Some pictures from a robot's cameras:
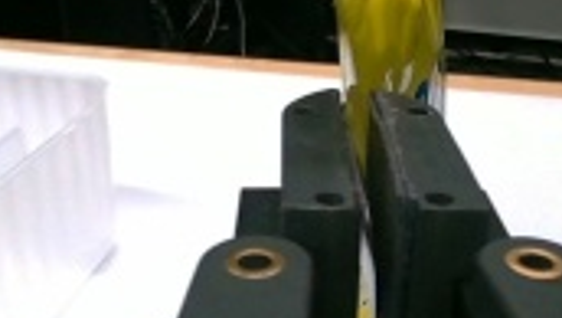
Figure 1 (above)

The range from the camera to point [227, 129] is 19.2 inches.
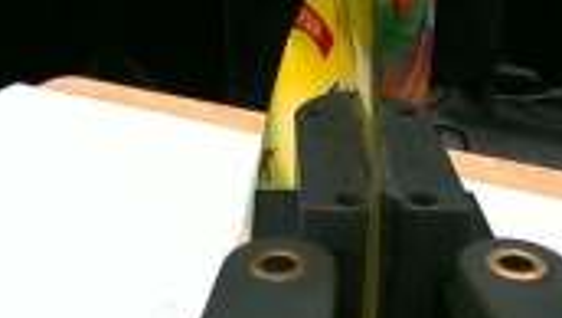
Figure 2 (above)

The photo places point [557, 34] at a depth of 74.5 inches.
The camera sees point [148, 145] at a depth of 21.1 inches.
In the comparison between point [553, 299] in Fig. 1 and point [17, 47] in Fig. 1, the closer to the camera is point [553, 299] in Fig. 1.
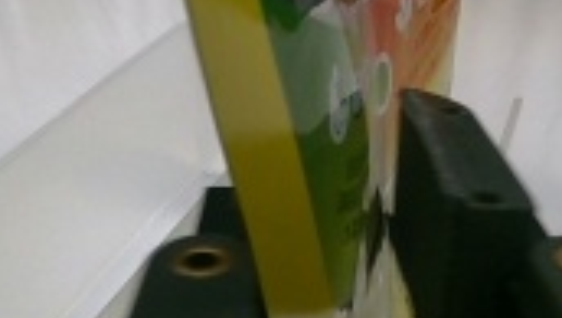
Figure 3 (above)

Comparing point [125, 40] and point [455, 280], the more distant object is point [125, 40].
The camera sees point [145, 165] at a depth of 9.1 inches.
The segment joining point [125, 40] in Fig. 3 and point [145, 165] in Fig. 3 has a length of 1.9 inches.
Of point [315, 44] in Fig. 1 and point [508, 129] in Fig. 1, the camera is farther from point [315, 44] in Fig. 1.
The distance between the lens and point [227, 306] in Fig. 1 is 2.5 inches.
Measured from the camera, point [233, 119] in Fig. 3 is 2.4 inches away.
